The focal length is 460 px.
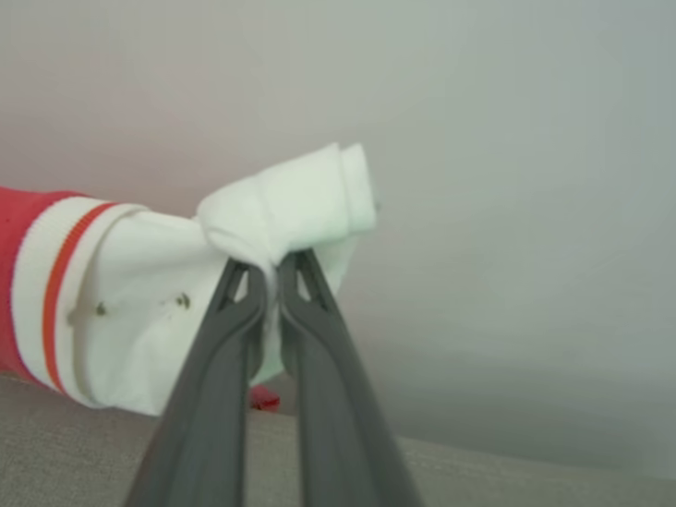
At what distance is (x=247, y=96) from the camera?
0.737 ft

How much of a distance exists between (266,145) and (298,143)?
1.8 centimetres

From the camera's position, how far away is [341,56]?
212mm

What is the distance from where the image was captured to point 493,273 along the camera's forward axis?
0.315 meters

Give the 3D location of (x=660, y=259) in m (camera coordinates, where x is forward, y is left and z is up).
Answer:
(0.304, -0.196, -0.003)

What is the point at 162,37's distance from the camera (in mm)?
202

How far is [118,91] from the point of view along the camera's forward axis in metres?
0.222

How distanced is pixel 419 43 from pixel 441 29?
0.011 metres

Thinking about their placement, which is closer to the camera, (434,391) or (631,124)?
(631,124)

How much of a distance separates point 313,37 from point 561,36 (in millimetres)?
110

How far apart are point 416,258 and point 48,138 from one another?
0.241 m

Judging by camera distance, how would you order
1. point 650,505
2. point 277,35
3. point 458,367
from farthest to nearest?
1. point 458,367
2. point 650,505
3. point 277,35

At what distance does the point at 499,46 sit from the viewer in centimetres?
21.1

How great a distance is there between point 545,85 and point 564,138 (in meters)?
0.034

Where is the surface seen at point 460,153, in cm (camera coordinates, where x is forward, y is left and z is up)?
(25.1, -6.5, 5.4)

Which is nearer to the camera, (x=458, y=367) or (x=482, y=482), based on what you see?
(x=482, y=482)

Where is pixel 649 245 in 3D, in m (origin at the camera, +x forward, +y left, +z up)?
(0.296, -0.184, 0.006)

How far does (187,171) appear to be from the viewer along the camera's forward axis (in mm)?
257

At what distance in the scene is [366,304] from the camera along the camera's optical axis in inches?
13.34

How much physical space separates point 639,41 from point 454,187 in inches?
4.12

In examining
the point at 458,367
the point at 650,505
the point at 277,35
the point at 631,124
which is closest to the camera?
the point at 277,35

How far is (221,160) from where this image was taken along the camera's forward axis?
0.253 metres

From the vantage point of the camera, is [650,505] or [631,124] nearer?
[631,124]
